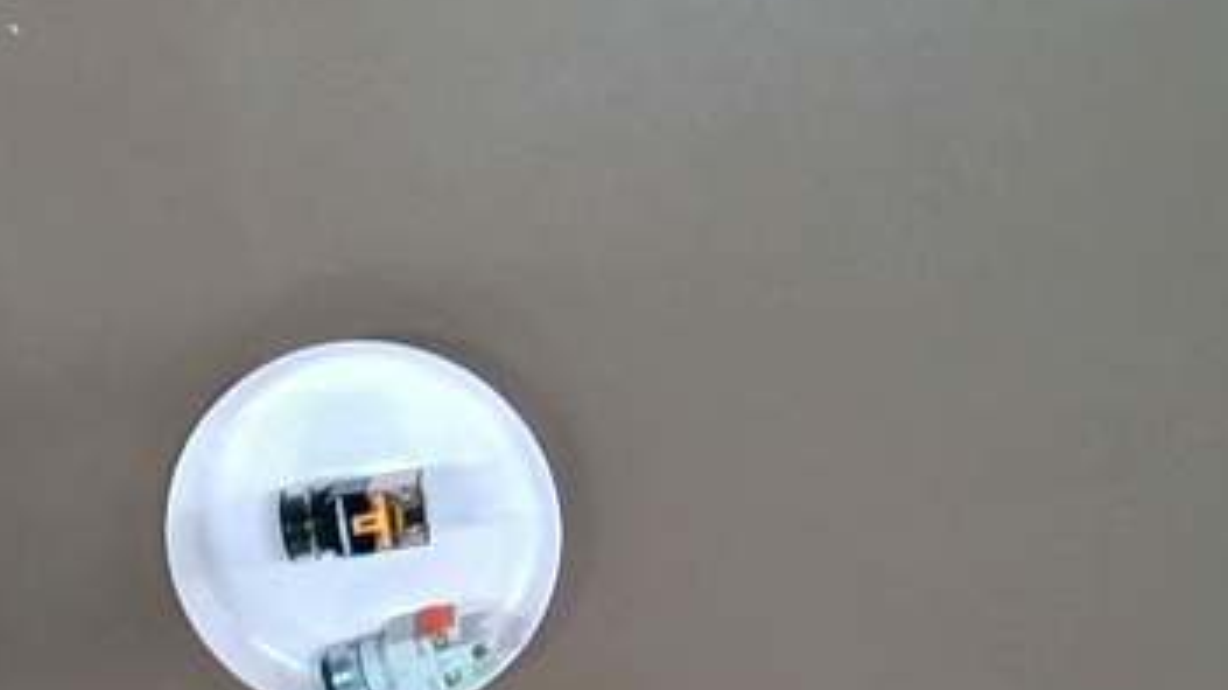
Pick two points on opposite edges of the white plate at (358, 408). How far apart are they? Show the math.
Physical size ≈ 18.2 cm
Edge pixels: (189, 620), (537, 446)
Apparent size = √((537 - 189)² + (620 - 446)²) = 389 px
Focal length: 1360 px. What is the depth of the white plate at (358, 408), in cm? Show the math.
Depth = focal length × physical size / apparent size = 1360 × 18.2 / 389 = 63.6 cm
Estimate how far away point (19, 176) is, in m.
0.623
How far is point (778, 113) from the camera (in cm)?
60.2
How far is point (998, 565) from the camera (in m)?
0.636
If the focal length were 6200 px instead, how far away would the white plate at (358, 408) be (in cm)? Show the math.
Depth = focal length × physical size / apparent size = 6200 × 18.2 / 389 = 290.1 cm
